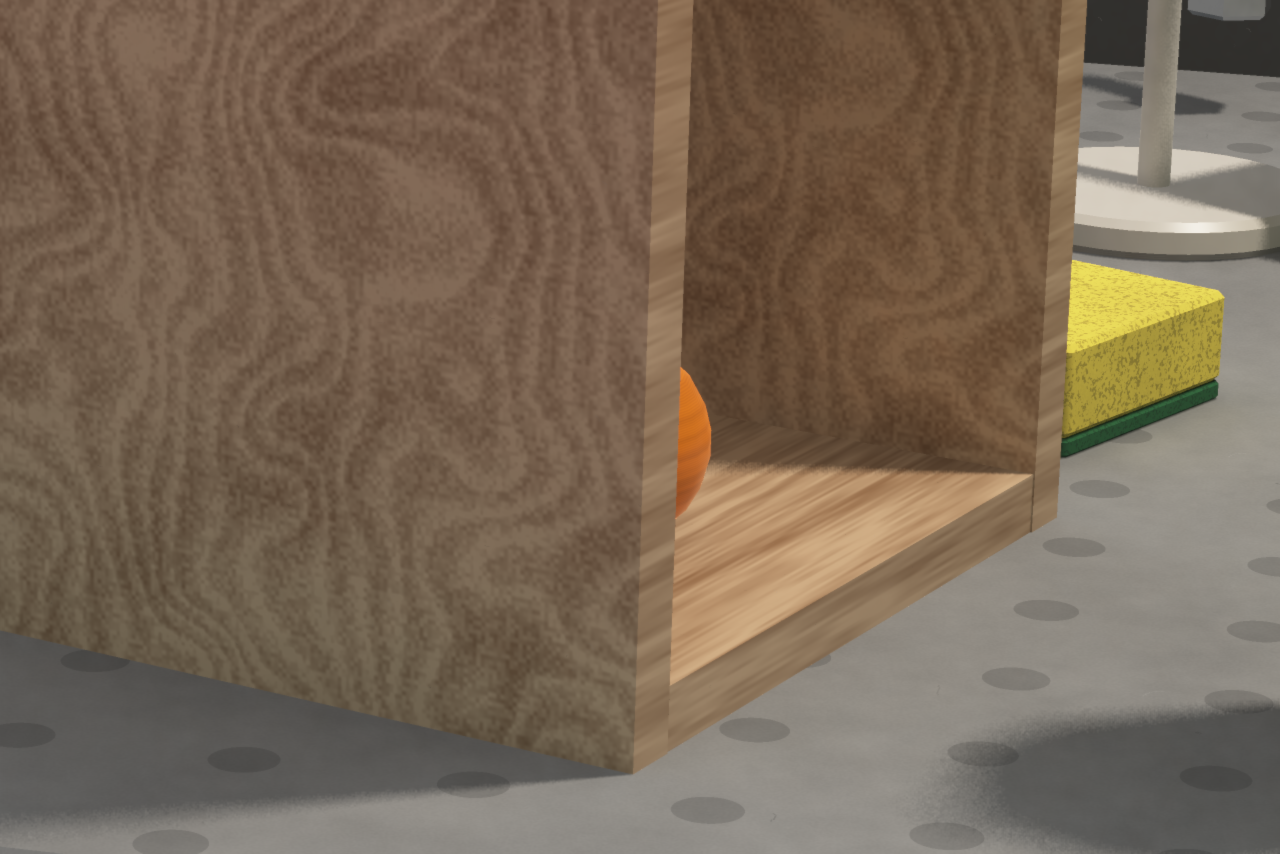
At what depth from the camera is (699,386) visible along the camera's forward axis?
1.43 m

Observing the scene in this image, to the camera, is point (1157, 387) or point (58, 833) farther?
point (1157, 387)

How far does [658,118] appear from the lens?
1.14 metres

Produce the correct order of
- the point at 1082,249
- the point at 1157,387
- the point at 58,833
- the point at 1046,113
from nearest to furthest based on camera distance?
the point at 58,833 → the point at 1046,113 → the point at 1157,387 → the point at 1082,249

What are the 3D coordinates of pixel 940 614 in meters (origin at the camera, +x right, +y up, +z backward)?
(0.083, -0.052, -1.310)

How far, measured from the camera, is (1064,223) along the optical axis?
1367 millimetres

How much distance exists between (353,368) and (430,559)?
0.05m

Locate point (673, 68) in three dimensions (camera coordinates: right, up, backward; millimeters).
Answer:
(8, 86, -1140)

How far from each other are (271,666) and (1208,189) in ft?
2.02

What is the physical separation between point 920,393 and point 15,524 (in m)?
0.28

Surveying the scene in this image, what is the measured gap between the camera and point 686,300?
1423 mm

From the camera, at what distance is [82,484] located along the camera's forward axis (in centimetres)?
124.8

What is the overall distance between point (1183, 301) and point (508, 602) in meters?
0.38

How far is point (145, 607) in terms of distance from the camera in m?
1.25

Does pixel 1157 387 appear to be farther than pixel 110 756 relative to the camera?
Yes

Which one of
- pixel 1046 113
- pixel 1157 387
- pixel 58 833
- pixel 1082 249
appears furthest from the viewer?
pixel 1082 249

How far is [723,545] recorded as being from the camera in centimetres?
130.6

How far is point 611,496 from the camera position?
1167 mm

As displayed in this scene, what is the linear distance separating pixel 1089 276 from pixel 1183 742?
338 mm

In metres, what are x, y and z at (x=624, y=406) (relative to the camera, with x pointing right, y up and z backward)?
(-0.004, 0.005, -1.159)

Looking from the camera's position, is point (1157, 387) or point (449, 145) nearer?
point (449, 145)

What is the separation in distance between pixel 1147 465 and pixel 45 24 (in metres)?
0.41

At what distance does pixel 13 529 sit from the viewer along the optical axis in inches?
49.71
